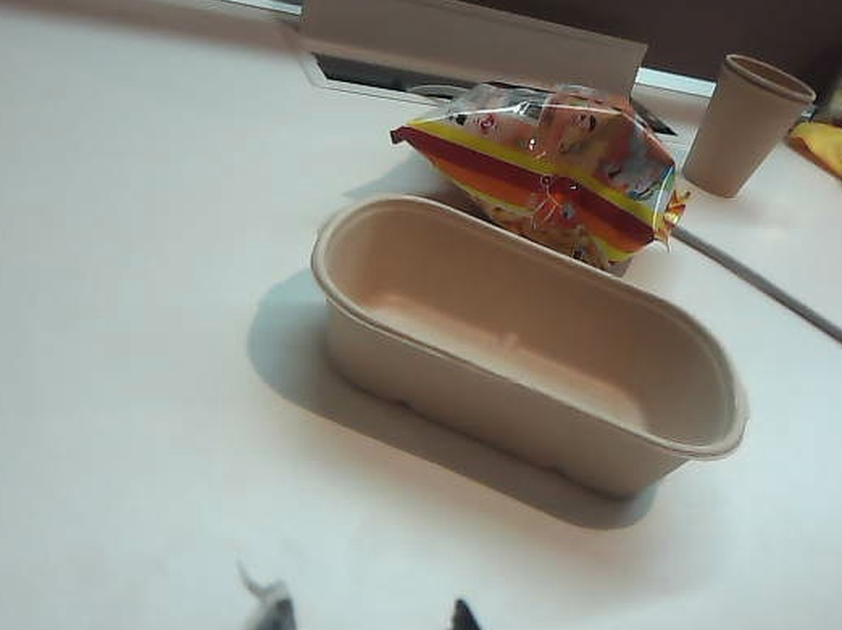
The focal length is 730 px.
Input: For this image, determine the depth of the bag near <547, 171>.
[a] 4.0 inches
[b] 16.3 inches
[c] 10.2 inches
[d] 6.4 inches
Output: b
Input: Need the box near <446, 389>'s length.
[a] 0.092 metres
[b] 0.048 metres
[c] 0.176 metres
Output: c
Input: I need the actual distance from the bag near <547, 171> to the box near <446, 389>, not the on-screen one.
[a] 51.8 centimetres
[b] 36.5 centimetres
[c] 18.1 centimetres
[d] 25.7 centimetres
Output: c
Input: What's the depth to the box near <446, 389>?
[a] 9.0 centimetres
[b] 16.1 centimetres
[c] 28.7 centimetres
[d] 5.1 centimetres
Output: c
